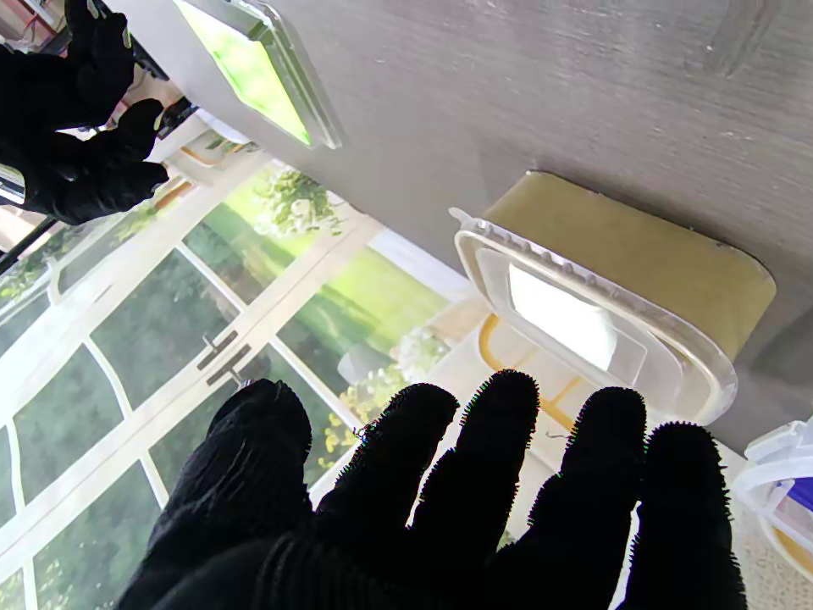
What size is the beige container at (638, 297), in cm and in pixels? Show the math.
Real span ≈ 15.3 cm
Edge pixels: (457, 234), (739, 348)
Span in the image = √((739 − 457)² + (348 − 234)²) = 304 px
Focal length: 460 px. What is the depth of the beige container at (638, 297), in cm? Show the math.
Distance = focal length × real span ÷ span in the image = 460 × 15.3 ÷ 304 = 23.2 cm
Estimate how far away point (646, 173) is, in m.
0.215
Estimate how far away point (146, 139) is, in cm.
24.4
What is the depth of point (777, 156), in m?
0.163
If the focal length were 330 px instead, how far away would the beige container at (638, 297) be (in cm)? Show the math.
Distance = focal length × real span ÷ span in the image = 330 × 15.3 ÷ 304 = 16.6 cm
